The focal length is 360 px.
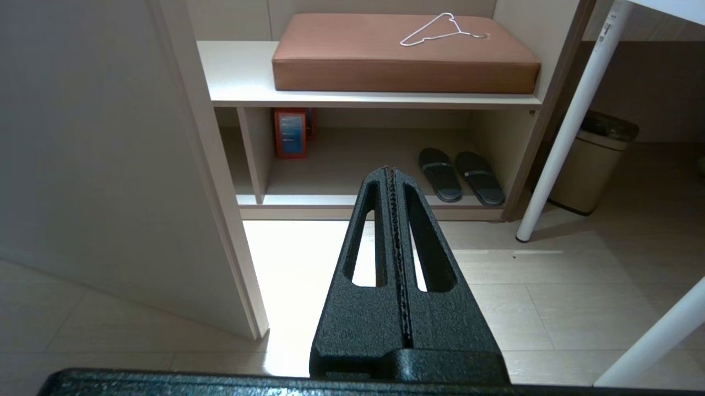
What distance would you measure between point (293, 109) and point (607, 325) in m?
1.133

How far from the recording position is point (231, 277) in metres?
0.708

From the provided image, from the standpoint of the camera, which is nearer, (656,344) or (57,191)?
(656,344)

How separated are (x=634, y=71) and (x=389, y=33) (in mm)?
1094

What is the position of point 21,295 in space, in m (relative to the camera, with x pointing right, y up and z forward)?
(-0.903, -0.269, 0.973)

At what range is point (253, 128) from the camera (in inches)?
42.43

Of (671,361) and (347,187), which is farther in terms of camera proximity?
(347,187)

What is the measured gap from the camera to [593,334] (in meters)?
0.890

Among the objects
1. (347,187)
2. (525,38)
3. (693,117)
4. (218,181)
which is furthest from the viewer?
(693,117)

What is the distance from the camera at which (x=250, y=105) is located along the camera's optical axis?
3.107 feet

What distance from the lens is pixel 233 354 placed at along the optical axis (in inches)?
33.61

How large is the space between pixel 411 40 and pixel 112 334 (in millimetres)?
1108

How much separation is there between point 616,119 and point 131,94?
4.344 ft

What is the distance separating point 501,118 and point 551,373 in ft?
2.502

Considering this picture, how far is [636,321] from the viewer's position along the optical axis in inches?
36.06

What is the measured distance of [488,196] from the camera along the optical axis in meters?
1.169

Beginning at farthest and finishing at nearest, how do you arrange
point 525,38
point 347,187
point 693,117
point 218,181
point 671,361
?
point 693,117, point 347,187, point 525,38, point 671,361, point 218,181

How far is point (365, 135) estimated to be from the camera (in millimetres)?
1481

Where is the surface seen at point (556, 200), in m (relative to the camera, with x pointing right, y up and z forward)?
(0.736, -0.009, 1.267)

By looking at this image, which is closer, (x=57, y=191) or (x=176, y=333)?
(x=57, y=191)

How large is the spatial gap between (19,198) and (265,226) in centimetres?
60.4

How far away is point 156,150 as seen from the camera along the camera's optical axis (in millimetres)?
545

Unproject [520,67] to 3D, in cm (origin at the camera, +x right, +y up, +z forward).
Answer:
(44.5, 34.3, 92.6)
